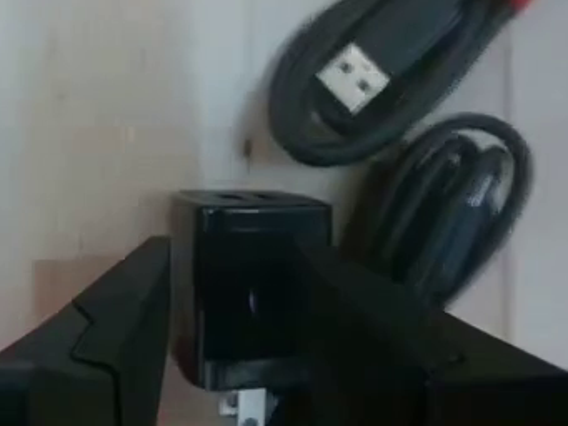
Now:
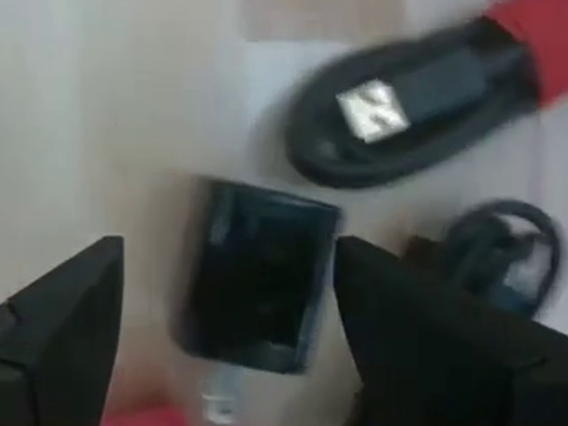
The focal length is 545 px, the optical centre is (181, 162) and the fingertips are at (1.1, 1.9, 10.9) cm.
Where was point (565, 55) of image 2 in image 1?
out of view
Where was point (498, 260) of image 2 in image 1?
[460, 177]
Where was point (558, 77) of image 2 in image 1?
out of view
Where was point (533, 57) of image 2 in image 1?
out of view
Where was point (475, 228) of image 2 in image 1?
[436, 148]
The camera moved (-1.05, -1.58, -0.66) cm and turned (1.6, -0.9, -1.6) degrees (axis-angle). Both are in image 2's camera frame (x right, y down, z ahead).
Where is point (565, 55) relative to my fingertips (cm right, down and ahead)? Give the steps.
In image 1: out of view, so can't triangulate
Depth ≈ 13.1 cm
Right of the camera ≈ 9.4 cm
Down from the camera ≈ -2.6 cm
Offset = (right, down, depth) − fingertips = (9.4, -2.6, 13.1) − (1.1, 1.9, 10.9) = (8.3, -4.5, 2.2) cm
Is that point where the fingertips would close? no
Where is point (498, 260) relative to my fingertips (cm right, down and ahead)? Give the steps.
In image 1: (460, 177)
Lens distortion: small
With the camera's turn undone = (460, 177) rotated by (-1.6, 0.9, 1.6) degrees = (471, 200)
Parallax in y = 200 − 260 = -60 px
Pixels from centre = 200 − 162 = 38 px
Depth = (focal length × move down − pixels from centre × move ahead) ÷ parallax = (545 × (-1.58) − 38 × (-0.66)) ÷ (-60) = (-861.1 − (-25.08)) ÷ (-60) = -836.02 ÷ (-60) = 13.9 cm
Right of the camera = (x − centre x) × depth ÷ focal length = (498 − 181) × 13.9 ÷ 545 = 8.1 cm
Down from the camera = (y − centre y) × depth ÷ focal length = (260 − 162) × 13.9 ÷ 545 = 2.5 cm
Offset = (right, down, depth) − fingertips = (8.1, 2.5, 13.9) − (1.1, 1.9, 10.9) = (7.0, 0.6, 3.0) cm
Is that point where the fingertips would close? no
